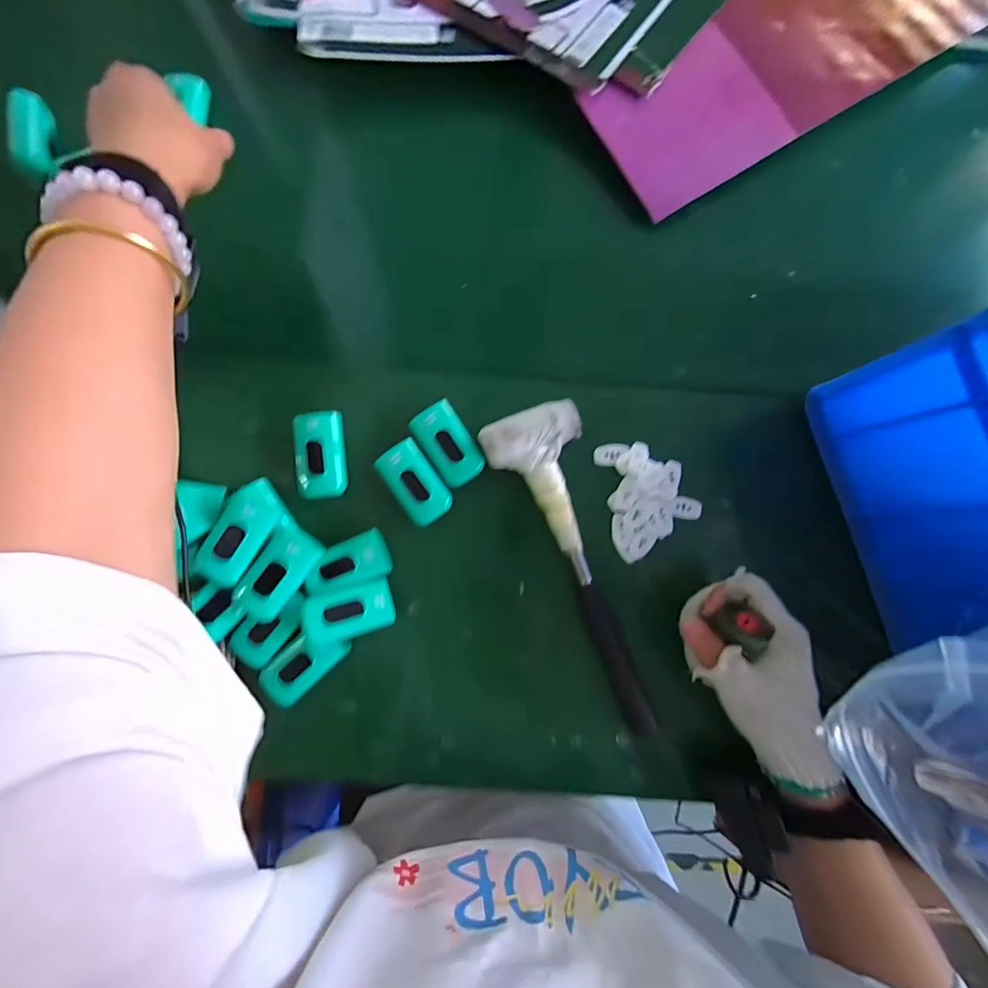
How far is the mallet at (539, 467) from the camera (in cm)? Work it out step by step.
Edges: (516, 413), (656, 732)
True span ~ 28.6 cm
Span in the image = sqrt((656 - 516)**2 + (732 - 413)**2) = 348 px
Focal length ~ 420 px
Depth = focal length * true span / span in the image = 420 * 28.6 / 348 = 34.5 cm
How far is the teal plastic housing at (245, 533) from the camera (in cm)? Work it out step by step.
Edges: (271, 484), (204, 580)
True span ~ 8.9 cm
Span in the image = sqrt((271 - 204)**2 + (580 - 484)**2) = 117 px
Depth = focal length * true span / span in the image = 420 * 8.9 / 117 = 31.9 cm
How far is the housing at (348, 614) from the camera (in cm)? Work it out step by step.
Edges: (301, 626), (393, 601)
True span ~ 7.4 cm
Span in the image = sqrt((393 - 301)**2 + (626 - 601)**2) = 95 px
Depth = focal length * true span / span in the image = 420 * 7.4 / 95 = 32.7 cm
